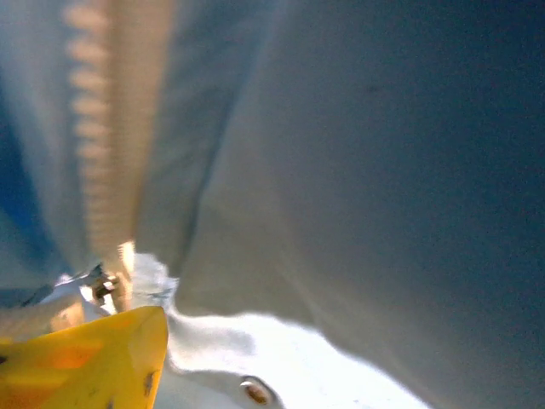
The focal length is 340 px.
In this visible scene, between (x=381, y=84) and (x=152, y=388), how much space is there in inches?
3.71

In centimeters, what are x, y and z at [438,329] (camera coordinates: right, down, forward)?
(4.0, 3.0, 8.0)

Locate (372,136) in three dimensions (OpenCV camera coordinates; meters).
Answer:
(0.026, -0.017, 0.086)

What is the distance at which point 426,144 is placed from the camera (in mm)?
82

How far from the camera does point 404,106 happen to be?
82mm

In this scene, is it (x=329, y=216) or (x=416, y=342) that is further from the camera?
(x=329, y=216)

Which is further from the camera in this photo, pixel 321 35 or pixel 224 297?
pixel 224 297

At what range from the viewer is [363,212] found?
9.0cm

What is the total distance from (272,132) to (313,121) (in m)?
0.012

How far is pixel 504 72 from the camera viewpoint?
7.1 cm

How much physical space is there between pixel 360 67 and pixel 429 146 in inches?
1.03

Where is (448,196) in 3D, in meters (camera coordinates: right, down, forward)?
(0.044, -0.002, 0.082)

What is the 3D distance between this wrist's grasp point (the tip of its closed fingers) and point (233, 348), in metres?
0.033

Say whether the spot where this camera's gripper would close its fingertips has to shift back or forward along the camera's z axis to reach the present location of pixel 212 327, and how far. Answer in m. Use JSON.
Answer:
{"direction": "forward", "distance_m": 0.025}

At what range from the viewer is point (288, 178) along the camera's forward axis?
0.096 m

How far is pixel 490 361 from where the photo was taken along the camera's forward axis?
7.1 cm

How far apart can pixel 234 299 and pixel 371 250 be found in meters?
0.050

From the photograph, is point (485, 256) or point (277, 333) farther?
point (277, 333)

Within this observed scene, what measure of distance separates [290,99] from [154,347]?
7.4 cm

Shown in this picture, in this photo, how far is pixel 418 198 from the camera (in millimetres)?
85

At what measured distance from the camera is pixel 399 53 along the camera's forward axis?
0.260ft

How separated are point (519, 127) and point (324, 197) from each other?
47 millimetres

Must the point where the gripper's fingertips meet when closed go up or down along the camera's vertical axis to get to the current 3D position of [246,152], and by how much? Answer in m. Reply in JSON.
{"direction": "up", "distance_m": 0.049}

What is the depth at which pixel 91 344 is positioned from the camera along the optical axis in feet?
0.237

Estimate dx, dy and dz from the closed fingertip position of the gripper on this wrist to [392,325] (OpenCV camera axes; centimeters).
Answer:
(3.1, -0.1, -0.6)
